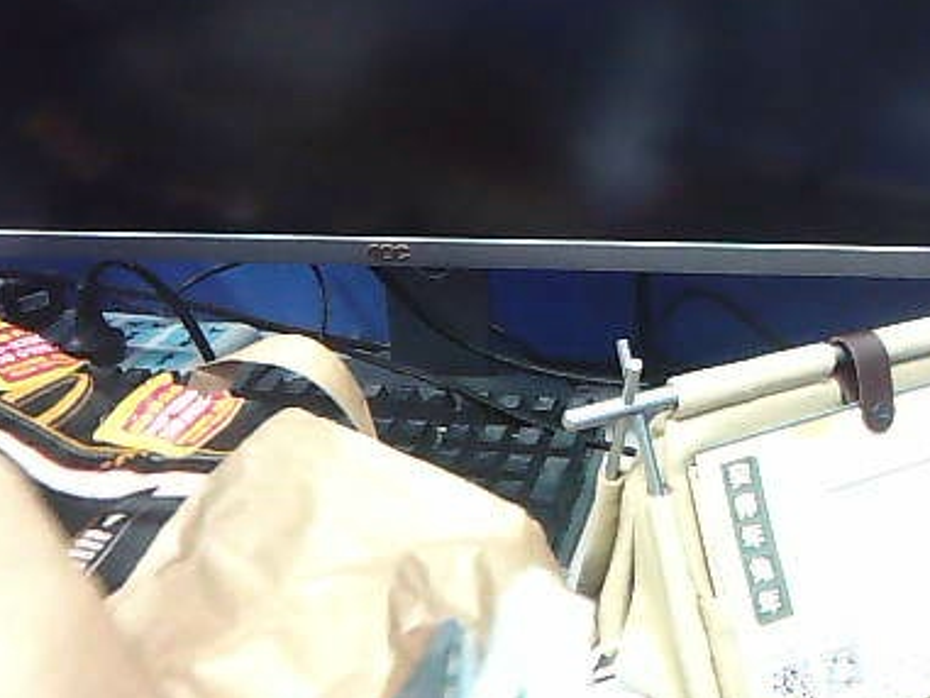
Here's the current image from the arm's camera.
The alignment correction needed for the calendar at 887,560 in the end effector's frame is 123 millimetres right and 263 millimetres down.
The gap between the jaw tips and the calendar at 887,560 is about 374 millimetres.
